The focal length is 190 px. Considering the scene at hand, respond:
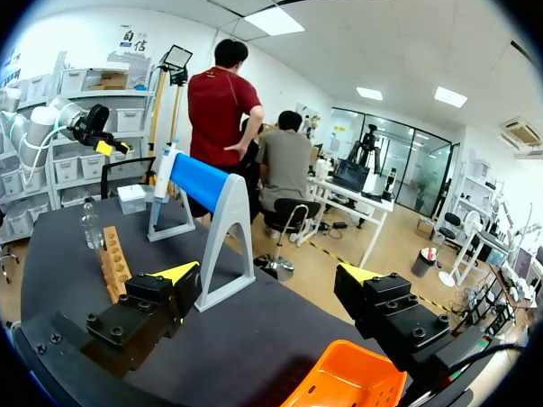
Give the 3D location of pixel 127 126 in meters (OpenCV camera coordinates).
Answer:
(-1.397, -0.739, 1.335)

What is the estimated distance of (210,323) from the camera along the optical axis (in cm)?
30.1

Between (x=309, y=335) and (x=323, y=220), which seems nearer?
(x=309, y=335)

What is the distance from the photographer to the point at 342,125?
522.1 centimetres

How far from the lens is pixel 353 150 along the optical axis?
2.798 m

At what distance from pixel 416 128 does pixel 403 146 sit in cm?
68.6

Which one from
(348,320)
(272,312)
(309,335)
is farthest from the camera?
(348,320)

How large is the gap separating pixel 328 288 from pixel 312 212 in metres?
0.726

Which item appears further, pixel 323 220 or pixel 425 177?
pixel 425 177

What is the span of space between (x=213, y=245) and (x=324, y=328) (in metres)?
0.287

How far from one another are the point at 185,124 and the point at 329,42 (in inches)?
94.46

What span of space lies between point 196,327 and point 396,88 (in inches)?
170.21

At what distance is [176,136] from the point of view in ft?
7.398

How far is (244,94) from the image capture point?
913 mm

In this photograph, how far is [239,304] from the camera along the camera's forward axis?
1.191 ft

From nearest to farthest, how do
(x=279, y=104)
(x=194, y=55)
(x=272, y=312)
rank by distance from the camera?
(x=272, y=312), (x=194, y=55), (x=279, y=104)

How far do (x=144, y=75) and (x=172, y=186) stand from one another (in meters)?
1.506

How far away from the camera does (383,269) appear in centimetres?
175.9

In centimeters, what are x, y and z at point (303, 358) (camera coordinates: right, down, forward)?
(5.8, 28.3, 25.7)

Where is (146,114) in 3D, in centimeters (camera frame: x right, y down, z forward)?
(-140.7, -99.0, 162.3)

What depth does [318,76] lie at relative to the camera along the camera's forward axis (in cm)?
355.4

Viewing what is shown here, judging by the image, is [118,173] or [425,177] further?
[425,177]

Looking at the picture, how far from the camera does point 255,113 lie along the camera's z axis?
0.932 meters
